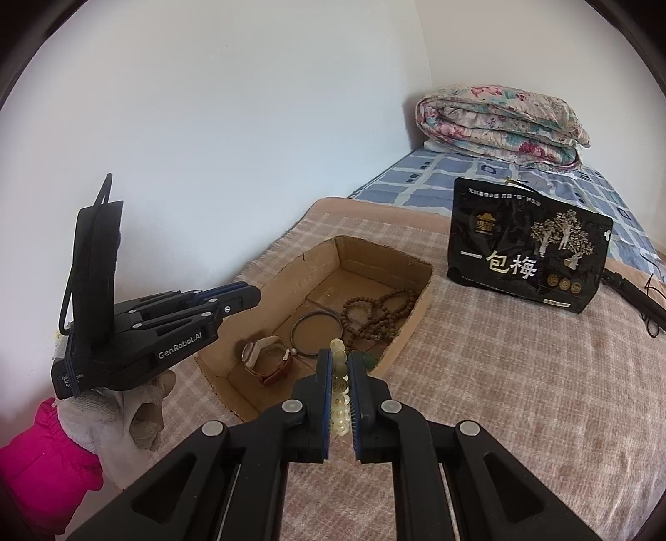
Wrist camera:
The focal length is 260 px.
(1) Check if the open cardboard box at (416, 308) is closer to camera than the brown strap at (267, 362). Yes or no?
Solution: Yes.
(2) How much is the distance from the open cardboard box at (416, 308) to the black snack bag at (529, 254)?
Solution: 0.180 m.
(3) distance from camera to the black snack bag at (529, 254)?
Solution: 0.261 m.
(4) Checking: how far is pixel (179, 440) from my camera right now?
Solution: 0.238 m.
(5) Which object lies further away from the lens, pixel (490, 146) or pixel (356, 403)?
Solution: Pixel (490, 146).
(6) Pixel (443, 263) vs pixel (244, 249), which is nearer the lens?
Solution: Pixel (443, 263).
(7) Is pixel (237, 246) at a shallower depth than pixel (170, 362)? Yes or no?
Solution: No.
